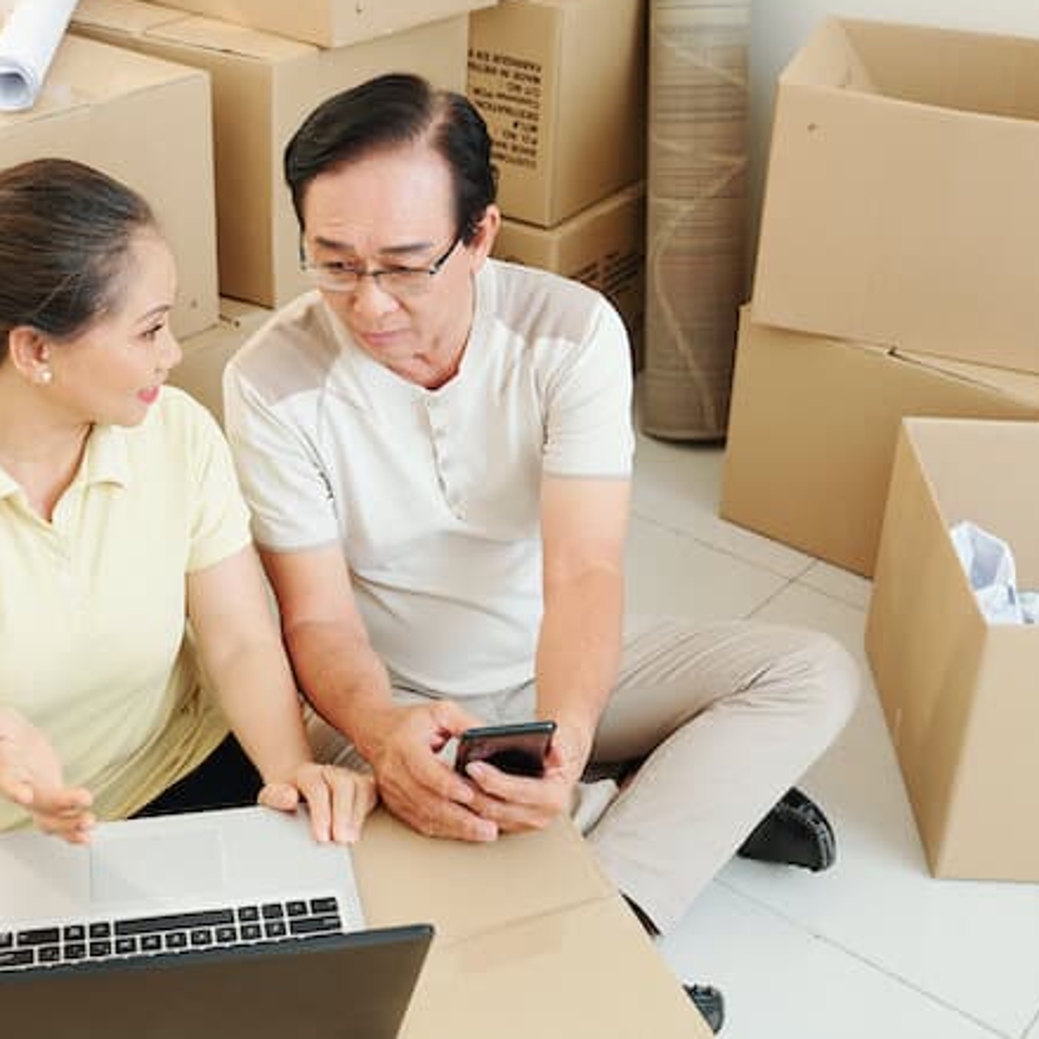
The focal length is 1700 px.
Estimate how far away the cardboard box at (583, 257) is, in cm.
300.6
